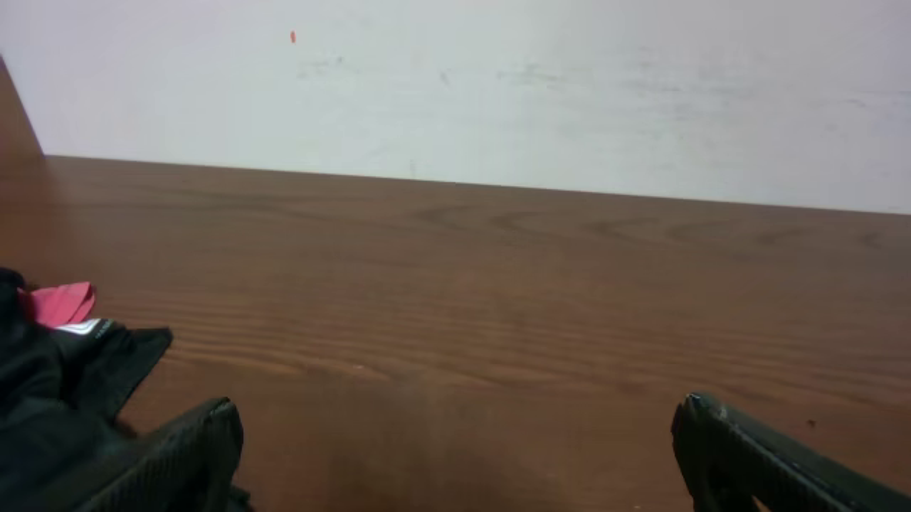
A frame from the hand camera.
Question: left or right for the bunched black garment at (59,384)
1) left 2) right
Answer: 1

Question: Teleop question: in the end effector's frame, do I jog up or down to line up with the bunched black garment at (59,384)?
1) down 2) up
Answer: 1

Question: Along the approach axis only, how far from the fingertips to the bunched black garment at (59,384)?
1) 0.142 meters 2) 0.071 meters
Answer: 1

